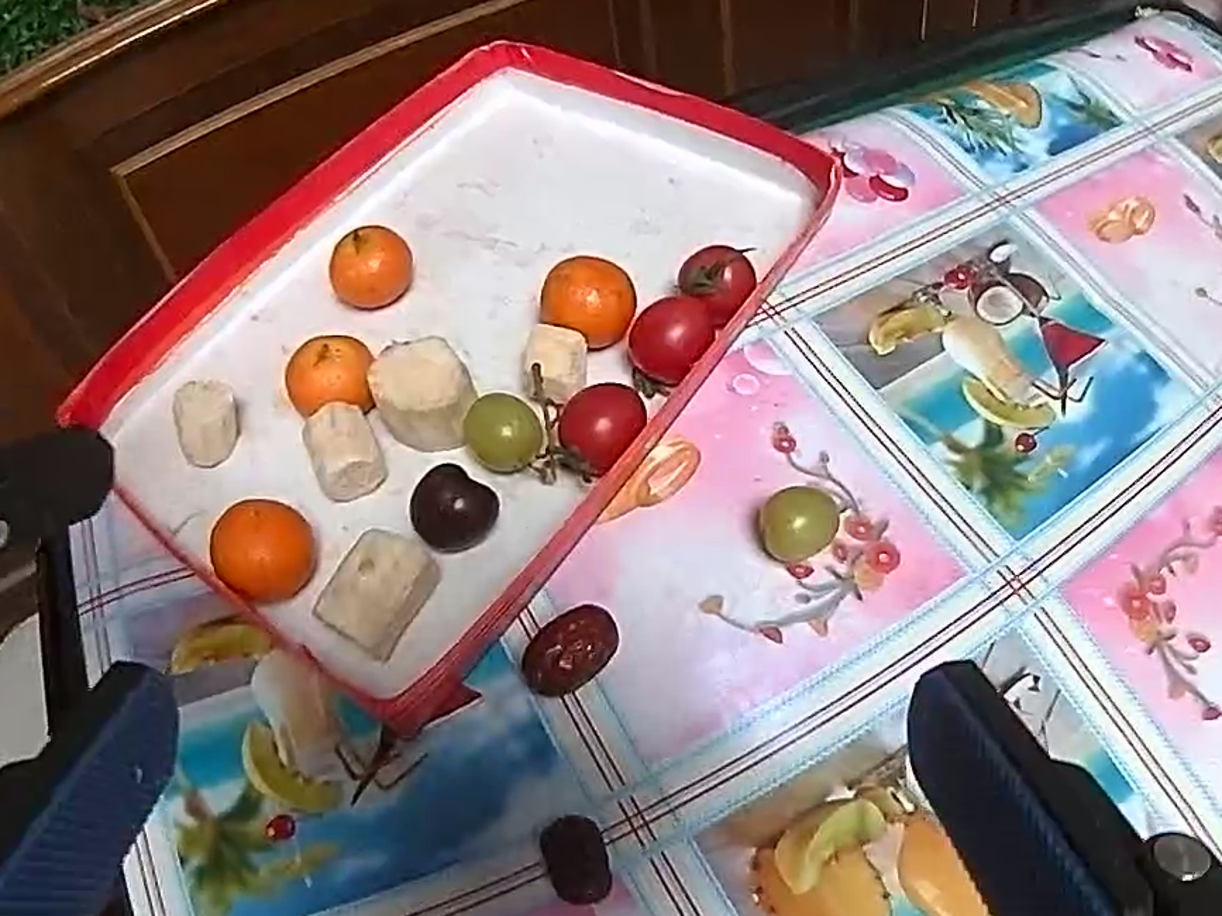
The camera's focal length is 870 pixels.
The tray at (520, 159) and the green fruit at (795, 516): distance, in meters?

They're about 0.230 m apart.

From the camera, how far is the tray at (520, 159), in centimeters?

It's roughly 40.4 cm from the lens.

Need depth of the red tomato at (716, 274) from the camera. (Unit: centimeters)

The depth is 30.5 cm.

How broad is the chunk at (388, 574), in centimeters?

Probably around 2.7 cm.

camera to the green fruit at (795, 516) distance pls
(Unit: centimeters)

I'd say 25.9 cm.

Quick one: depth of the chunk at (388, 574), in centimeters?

Estimated at 25.4 cm.

